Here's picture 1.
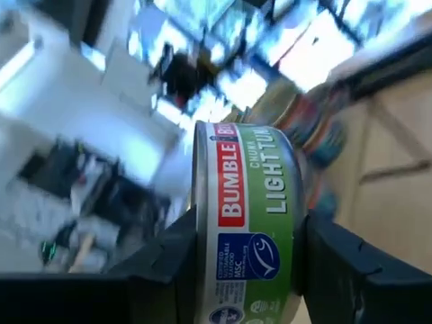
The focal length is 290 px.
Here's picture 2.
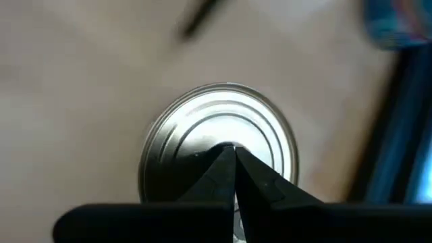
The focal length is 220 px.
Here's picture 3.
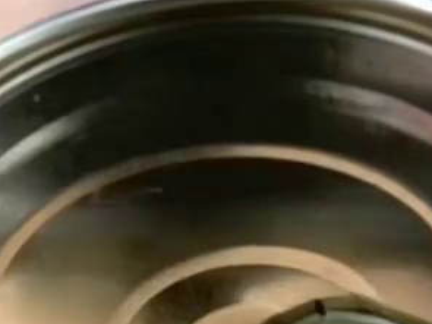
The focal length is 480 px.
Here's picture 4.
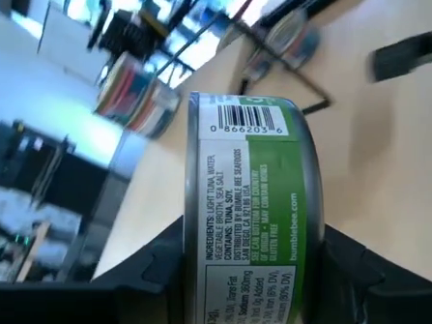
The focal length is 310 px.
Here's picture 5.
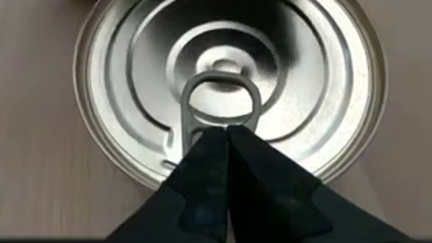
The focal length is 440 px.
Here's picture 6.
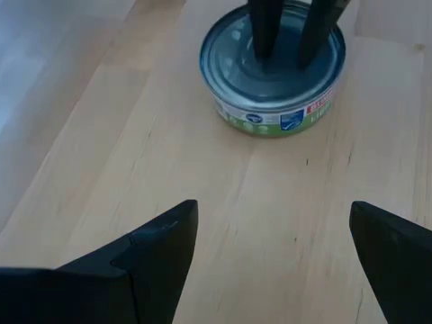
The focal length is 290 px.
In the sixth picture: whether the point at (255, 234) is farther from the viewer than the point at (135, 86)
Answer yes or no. no
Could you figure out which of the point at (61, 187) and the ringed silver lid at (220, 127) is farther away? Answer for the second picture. the ringed silver lid at (220, 127)
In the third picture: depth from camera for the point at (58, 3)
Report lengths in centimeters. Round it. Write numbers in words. sixteen centimetres
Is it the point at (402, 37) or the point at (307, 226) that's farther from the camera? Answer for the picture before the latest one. the point at (402, 37)
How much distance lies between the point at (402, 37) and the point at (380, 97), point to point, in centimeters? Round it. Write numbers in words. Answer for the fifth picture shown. seven centimetres
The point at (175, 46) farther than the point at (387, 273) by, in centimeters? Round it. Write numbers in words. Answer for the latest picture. sixteen centimetres
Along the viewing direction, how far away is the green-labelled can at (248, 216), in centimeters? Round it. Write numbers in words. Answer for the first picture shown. eight centimetres
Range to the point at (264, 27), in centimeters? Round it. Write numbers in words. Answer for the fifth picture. thirteen centimetres
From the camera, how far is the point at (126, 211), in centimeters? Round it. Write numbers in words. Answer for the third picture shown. seven centimetres
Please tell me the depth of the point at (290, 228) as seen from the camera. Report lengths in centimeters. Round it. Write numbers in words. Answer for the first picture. nine centimetres
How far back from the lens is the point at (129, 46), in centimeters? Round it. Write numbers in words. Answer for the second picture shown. thirteen centimetres
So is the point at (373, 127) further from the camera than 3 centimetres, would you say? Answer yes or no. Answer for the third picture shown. yes
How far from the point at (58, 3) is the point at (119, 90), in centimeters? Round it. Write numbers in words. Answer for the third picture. twelve centimetres
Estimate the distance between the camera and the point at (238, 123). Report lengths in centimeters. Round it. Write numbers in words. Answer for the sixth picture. eighteen centimetres
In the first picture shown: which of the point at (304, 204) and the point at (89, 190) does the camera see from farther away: the point at (89, 190)
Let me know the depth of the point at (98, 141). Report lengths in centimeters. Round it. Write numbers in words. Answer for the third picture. six centimetres
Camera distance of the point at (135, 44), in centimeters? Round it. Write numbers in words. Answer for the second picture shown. thirteen centimetres
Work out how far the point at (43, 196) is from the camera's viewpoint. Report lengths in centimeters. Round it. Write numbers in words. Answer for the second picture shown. eleven centimetres
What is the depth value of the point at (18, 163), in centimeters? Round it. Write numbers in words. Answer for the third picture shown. six centimetres
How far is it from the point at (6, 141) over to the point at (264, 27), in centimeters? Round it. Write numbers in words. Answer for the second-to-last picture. ten centimetres
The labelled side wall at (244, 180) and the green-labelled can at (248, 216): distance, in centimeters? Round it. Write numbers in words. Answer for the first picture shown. one centimetre
